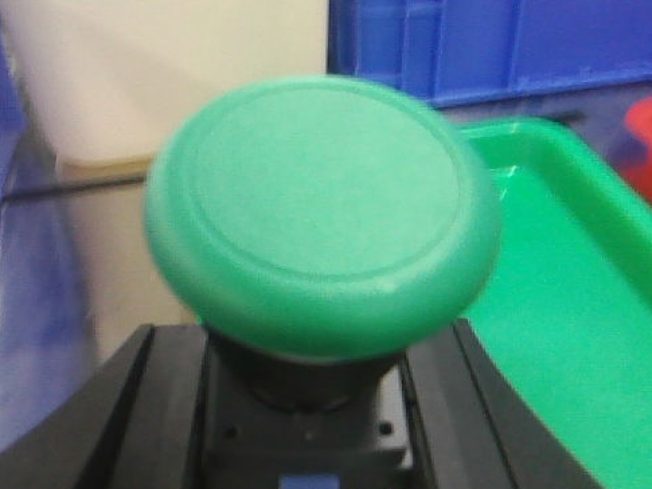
the green button at x=321, y=210 camera depth (centimetres): 7.2
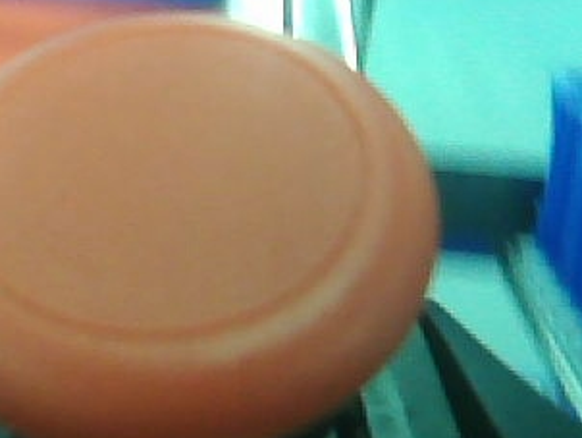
the red button at x=166, y=228 camera depth (centimetres): 7.2
